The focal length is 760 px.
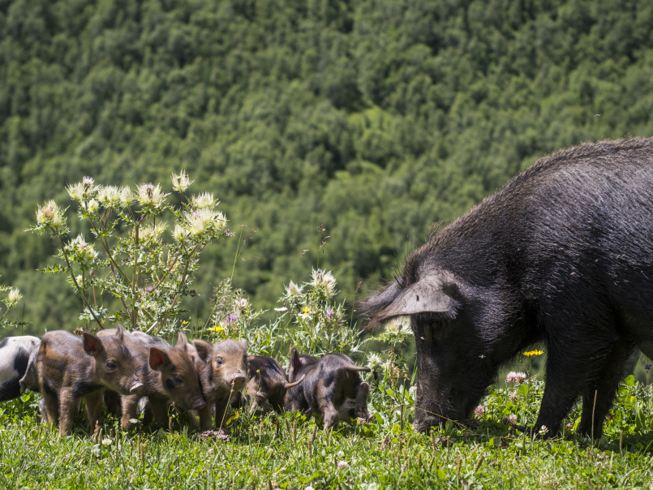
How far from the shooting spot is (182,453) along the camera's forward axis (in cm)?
451

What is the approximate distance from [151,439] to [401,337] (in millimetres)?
2453

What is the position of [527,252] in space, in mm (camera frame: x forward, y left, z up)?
(4893, -1284, -50)

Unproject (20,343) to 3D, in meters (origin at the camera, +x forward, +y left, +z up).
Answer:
(5.37, 2.16, -0.70)

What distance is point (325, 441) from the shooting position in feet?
15.7

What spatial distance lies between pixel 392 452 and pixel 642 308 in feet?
5.66

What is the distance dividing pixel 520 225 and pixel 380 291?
125 centimetres

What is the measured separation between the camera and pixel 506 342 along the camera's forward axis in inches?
201

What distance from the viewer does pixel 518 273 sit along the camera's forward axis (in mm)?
4992

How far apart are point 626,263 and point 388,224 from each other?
72.2 meters

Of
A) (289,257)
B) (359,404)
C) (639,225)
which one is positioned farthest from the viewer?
(289,257)

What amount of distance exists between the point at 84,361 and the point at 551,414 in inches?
119

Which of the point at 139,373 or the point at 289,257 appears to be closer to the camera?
the point at 139,373

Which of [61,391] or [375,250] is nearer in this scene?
[61,391]

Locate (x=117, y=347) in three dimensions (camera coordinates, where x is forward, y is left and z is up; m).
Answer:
(4.87, 1.34, -0.66)

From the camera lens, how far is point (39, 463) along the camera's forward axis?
4.26m

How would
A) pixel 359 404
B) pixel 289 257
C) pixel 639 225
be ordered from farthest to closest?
pixel 289 257
pixel 359 404
pixel 639 225

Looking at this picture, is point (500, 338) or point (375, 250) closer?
point (500, 338)

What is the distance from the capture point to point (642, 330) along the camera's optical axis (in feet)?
15.3

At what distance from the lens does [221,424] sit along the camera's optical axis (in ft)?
16.4

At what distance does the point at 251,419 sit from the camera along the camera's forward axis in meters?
5.30

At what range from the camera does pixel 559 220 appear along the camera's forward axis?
478cm

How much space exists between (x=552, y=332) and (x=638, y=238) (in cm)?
78
